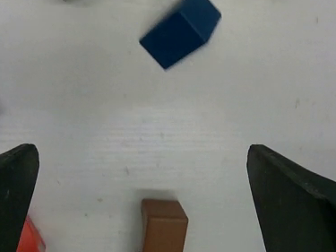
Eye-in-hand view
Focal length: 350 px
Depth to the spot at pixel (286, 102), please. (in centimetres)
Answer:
27.8 centimetres
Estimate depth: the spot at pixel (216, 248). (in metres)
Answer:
0.295 metres
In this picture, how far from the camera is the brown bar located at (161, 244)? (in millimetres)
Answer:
250 millimetres
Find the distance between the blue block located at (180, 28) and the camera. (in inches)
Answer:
8.7 inches
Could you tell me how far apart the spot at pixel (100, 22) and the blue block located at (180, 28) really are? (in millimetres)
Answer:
55 millimetres
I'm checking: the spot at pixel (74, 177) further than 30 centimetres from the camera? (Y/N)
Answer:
N
